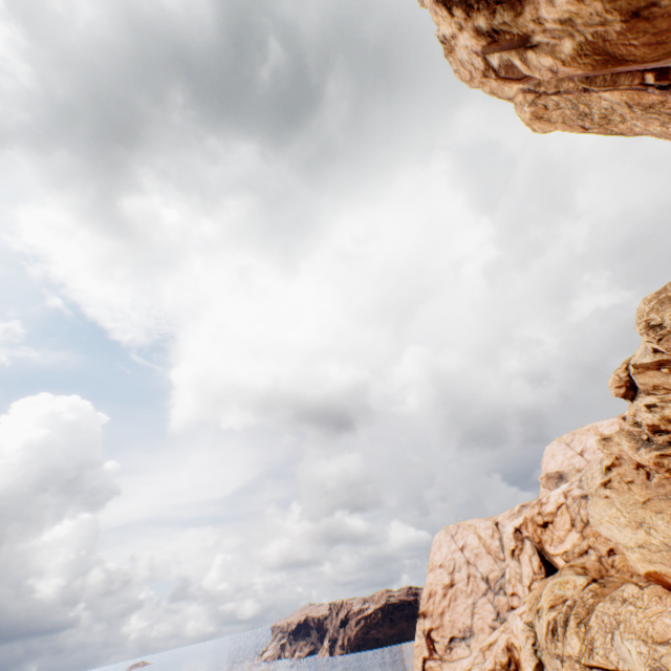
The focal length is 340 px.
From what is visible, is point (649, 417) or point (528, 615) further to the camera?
point (528, 615)

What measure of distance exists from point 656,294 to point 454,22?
3061 centimetres

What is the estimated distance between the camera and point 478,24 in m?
5.36

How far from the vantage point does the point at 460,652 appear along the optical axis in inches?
2896

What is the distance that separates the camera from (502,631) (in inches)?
2244

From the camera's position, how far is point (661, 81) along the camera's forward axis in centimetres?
652

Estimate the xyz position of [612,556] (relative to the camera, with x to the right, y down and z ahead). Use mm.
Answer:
(37350, 29725, 45188)

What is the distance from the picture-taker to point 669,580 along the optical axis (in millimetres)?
34750

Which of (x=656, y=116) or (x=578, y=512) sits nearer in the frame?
(x=656, y=116)

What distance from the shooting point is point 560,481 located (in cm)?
7669

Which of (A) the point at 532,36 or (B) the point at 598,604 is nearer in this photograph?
(A) the point at 532,36

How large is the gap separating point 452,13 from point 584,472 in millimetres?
76513

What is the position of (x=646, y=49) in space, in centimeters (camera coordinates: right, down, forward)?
(378, -347, 408)

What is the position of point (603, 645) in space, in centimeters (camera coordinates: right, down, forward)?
(2869, 3319, 3594)

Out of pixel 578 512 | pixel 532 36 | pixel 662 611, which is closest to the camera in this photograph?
pixel 532 36

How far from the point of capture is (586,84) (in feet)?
25.3

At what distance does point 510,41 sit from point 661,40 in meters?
2.02

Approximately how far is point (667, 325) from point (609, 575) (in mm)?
40325

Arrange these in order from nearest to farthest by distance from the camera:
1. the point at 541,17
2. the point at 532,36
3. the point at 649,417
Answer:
the point at 541,17 < the point at 532,36 < the point at 649,417

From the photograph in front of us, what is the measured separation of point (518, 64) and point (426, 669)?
329 ft

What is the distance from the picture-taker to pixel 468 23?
550 cm

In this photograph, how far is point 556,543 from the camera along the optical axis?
5731 cm

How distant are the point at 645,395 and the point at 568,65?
37810 mm
